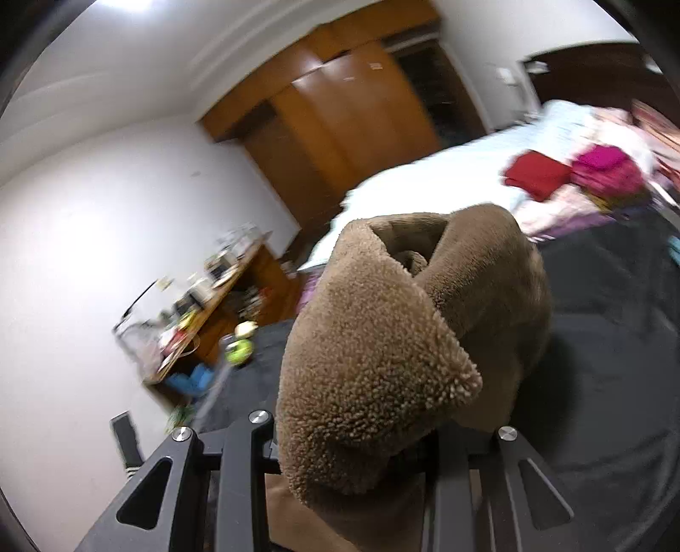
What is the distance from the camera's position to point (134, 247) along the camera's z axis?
1.683 meters

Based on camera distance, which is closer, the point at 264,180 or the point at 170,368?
the point at 170,368

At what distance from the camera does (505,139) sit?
1199 millimetres

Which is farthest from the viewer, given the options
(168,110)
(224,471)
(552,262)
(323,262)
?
(168,110)

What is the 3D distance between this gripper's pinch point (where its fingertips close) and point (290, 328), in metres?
0.462

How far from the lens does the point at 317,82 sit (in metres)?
2.307

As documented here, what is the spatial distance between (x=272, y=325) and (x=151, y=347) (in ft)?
4.292

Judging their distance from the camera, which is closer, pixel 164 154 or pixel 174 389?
pixel 174 389

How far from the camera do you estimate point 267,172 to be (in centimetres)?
365.0

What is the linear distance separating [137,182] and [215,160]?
1359 mm

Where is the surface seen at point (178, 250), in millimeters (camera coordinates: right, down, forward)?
(-1575, -462, 2113)

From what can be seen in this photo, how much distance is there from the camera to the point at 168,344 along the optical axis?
147.6cm

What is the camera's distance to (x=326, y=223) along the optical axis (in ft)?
13.245

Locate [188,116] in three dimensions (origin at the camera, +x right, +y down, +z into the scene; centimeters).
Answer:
(-218.6, -257.4, 253.5)

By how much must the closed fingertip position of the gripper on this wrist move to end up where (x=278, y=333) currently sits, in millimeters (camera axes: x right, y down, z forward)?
(-150, 43, 454)

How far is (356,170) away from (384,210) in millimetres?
2085

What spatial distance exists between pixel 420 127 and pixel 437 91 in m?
1.429

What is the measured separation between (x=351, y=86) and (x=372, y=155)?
0.939m

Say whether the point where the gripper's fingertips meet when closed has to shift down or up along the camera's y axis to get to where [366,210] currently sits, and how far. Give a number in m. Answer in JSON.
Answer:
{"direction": "up", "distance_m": 0.510}

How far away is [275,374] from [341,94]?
3.180 m

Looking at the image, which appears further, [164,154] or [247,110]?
[247,110]

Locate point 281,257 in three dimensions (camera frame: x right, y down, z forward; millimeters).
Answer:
(-858, -588, 3569)

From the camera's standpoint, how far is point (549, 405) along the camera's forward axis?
184 mm

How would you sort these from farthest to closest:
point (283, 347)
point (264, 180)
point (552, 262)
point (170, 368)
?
1. point (264, 180)
2. point (170, 368)
3. point (283, 347)
4. point (552, 262)

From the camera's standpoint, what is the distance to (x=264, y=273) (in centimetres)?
238.2

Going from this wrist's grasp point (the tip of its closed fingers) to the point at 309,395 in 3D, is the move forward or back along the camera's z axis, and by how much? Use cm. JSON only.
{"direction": "back", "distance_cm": 6.7}

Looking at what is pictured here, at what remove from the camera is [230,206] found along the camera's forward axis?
2944 mm
